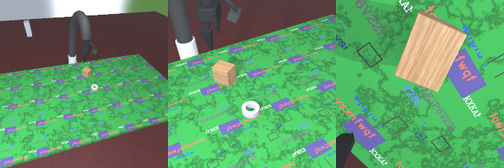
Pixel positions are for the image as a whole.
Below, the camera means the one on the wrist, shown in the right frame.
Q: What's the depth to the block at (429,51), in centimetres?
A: 18.4 centimetres
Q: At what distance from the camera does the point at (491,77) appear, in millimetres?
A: 270 millimetres
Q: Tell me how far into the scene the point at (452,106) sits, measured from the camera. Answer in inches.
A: 11.4 inches
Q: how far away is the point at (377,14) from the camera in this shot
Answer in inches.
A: 9.3 inches
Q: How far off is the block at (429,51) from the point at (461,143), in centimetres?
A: 20.2 centimetres
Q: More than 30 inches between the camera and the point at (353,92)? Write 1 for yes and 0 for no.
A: 0
